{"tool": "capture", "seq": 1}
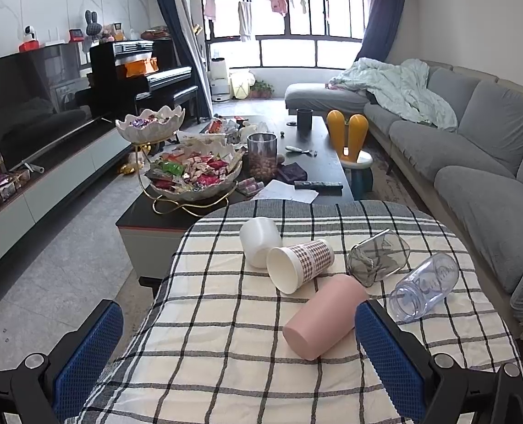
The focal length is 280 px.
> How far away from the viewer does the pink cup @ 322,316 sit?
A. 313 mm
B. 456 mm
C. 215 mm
A. 313 mm
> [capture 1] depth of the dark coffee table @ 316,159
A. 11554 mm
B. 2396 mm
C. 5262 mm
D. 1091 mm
D. 1091 mm
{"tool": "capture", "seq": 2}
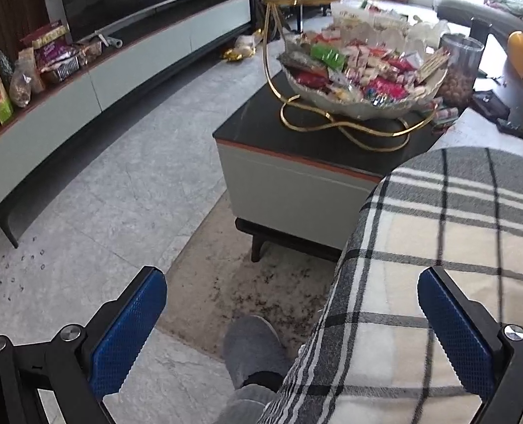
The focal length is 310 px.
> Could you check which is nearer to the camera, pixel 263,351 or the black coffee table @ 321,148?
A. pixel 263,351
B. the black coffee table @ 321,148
B. the black coffee table @ 321,148
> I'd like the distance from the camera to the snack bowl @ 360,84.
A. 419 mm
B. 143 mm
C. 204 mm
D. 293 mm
A. 419 mm
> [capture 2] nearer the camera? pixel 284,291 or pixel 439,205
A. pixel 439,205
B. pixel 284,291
A. pixel 439,205
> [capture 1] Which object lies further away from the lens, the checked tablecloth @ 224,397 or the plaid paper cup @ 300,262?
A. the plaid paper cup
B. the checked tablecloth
A. the plaid paper cup
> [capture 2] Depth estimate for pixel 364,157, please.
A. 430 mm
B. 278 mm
A. 430 mm
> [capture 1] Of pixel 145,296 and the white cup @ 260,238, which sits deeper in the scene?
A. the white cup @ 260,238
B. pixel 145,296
B. pixel 145,296
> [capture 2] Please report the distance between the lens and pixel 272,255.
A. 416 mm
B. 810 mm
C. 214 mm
B. 810 mm
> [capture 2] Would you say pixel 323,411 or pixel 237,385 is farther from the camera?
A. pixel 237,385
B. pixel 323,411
A. pixel 237,385
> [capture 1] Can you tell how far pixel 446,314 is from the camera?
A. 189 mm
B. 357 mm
B. 357 mm
